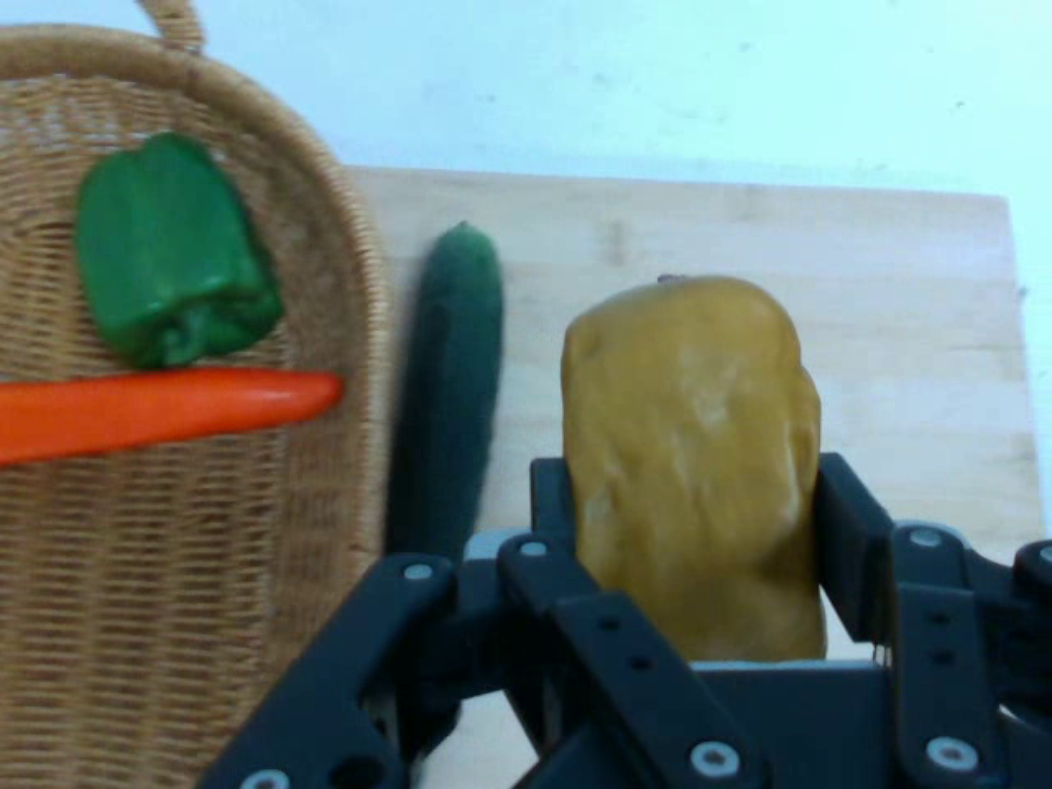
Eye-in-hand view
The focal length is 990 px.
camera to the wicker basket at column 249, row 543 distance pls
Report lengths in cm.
The estimated depth of the wicker basket at column 249, row 543 from the camera is 40.5 cm.

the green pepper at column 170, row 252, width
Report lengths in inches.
From the image, the width of the green pepper at column 170, row 252 is estimated at 2.6 in.

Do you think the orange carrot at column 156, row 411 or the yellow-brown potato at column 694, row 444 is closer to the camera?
Between the yellow-brown potato at column 694, row 444 and the orange carrot at column 156, row 411, the nearer to the camera turns out to be the yellow-brown potato.

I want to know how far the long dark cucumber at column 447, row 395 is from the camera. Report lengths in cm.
Measured from the camera, the long dark cucumber at column 447, row 395 is 40.0 cm away.

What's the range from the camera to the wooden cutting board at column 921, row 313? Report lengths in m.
The wooden cutting board at column 921, row 313 sits 0.462 m from the camera.

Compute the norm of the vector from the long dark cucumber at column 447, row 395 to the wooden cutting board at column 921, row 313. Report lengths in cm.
The segment joining the long dark cucumber at column 447, row 395 and the wooden cutting board at column 921, row 313 has a length of 22.5 cm.

